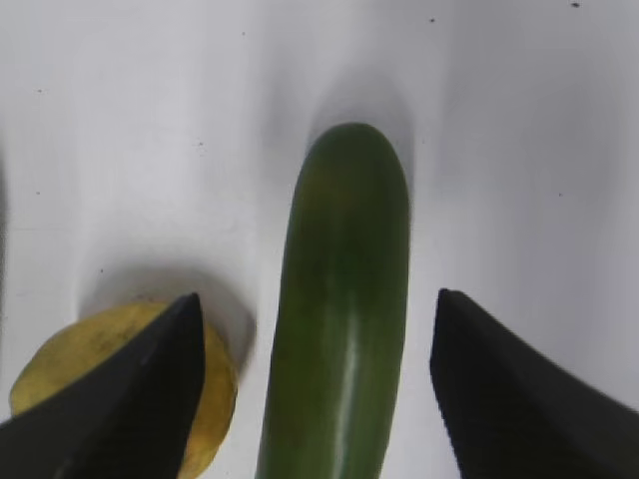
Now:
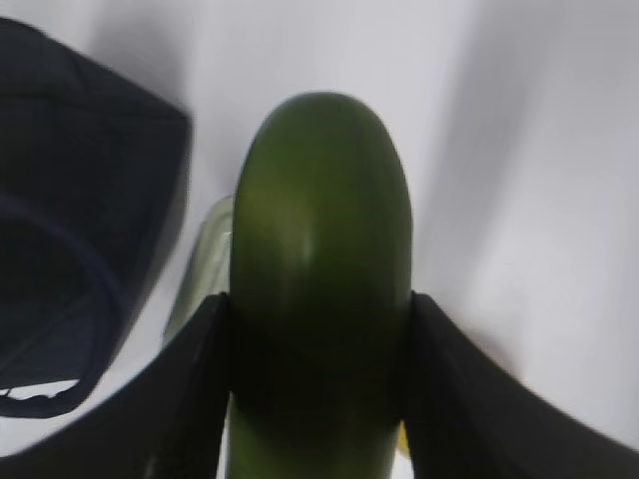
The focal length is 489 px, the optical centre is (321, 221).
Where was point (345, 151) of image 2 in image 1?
moved
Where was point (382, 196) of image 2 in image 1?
moved
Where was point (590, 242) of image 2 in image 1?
[253, 74]
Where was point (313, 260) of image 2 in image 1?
moved
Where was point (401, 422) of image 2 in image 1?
on the gripper
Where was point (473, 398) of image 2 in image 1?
on the gripper
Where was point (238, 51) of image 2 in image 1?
out of view
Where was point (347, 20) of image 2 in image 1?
out of view
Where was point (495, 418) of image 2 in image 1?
on the gripper
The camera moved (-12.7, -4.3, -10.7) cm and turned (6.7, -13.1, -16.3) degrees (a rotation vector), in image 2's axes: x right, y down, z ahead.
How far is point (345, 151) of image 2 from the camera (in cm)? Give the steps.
Same point in image 1: it moved, so can't triangulate
Depth: about 9.5 cm
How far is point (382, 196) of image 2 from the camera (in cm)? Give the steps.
Same point in image 1: it moved, so can't triangulate
Depth: about 9.6 cm
